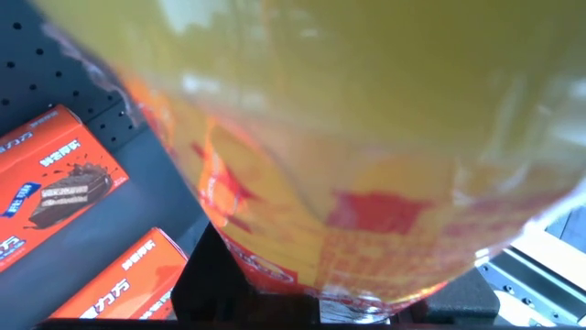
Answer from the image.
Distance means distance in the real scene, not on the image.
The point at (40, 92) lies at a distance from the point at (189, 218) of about 18 cm.
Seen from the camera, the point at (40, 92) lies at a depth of 28 cm.
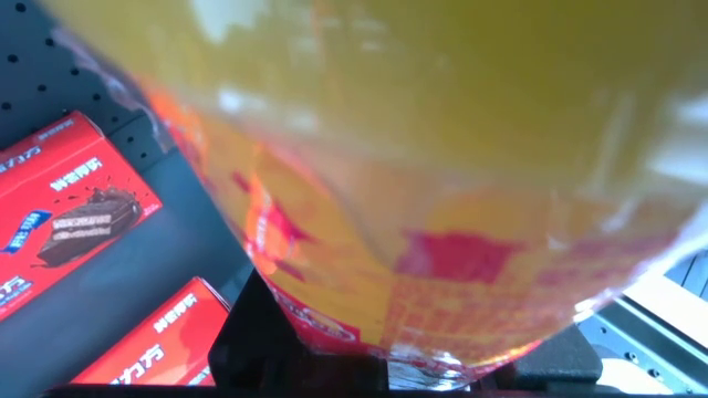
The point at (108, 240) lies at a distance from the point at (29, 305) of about 7 cm.
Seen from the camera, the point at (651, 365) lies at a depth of 38 cm.
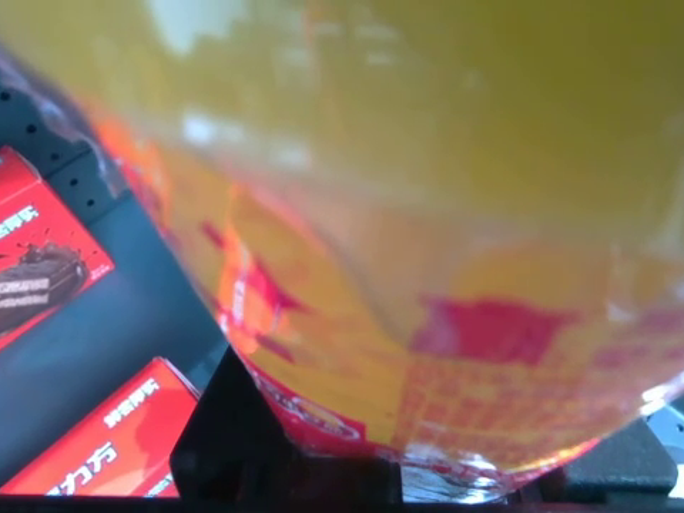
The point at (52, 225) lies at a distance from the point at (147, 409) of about 16 cm.
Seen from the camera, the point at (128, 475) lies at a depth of 17 cm.
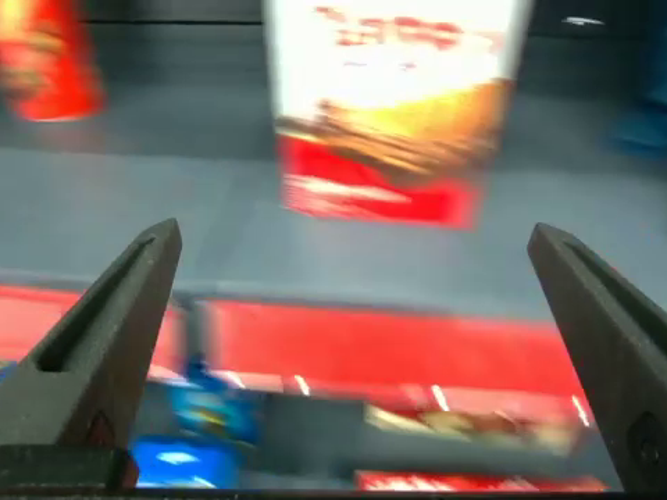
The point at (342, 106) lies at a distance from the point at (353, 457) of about 48 cm.
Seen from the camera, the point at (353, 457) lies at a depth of 57 cm.
